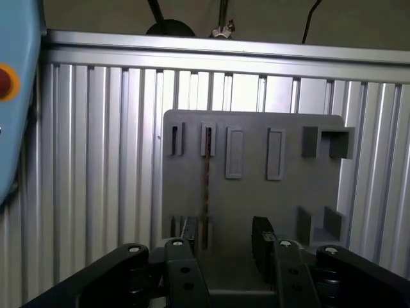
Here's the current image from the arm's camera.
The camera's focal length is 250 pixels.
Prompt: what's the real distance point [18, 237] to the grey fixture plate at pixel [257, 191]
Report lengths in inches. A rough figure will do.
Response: 12 inches

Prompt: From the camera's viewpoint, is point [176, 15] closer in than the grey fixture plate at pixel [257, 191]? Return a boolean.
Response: false

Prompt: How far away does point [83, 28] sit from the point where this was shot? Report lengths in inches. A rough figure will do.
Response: 41 inches

